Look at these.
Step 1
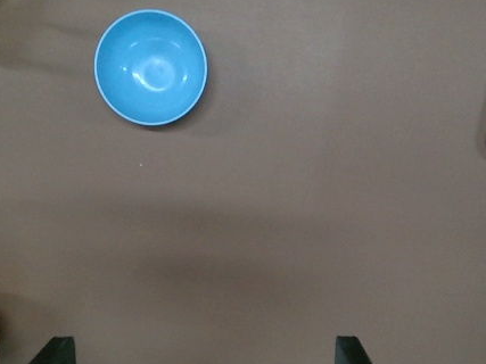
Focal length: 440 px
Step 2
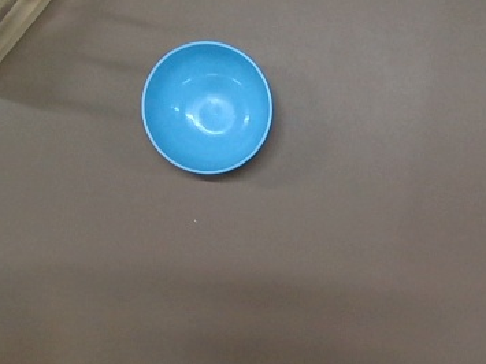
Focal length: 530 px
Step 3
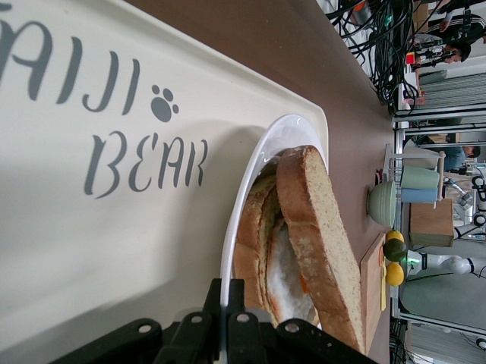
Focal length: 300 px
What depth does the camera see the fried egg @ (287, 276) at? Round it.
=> 0.20 m.
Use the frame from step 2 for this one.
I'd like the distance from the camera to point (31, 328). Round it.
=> 0.65 m.
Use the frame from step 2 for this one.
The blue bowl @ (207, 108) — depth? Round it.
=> 0.60 m.
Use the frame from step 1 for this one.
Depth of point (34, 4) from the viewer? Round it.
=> 0.55 m.
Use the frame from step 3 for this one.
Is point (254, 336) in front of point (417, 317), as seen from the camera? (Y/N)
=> Y.
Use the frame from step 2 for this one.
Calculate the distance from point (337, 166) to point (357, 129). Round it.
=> 0.05 m.
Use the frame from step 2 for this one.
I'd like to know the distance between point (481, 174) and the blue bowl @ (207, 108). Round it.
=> 0.32 m.
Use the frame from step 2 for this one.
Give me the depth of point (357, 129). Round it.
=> 0.59 m.
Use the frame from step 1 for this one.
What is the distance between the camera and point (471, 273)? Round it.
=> 0.62 m.
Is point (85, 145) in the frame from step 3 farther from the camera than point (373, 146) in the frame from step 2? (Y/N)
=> N.
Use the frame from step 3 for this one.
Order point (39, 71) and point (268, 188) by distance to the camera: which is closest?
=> Point (39, 71).
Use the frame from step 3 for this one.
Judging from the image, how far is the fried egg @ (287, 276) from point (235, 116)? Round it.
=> 0.12 m.
